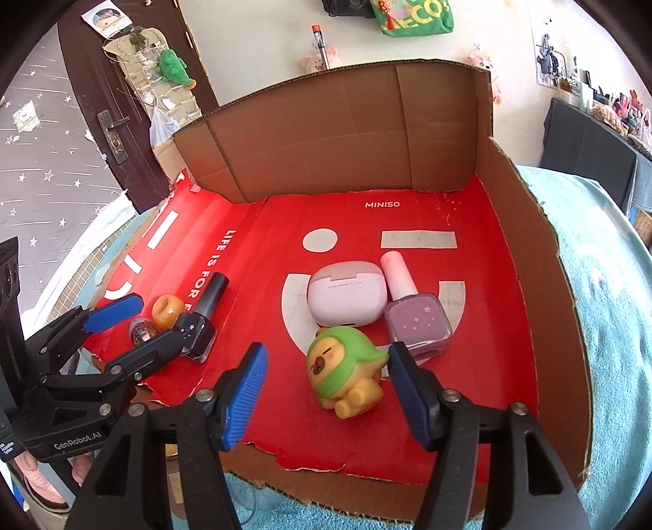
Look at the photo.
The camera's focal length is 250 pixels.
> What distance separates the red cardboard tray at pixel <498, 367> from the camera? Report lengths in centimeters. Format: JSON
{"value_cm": 11.2}
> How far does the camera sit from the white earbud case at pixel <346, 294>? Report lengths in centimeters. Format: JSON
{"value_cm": 15.2}
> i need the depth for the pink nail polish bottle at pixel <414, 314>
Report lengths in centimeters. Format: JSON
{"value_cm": 13.5}
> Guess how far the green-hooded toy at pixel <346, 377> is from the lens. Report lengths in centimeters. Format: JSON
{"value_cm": 10.8}
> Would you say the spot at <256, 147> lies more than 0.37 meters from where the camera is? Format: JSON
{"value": false}
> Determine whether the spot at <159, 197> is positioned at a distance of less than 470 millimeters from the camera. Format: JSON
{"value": false}
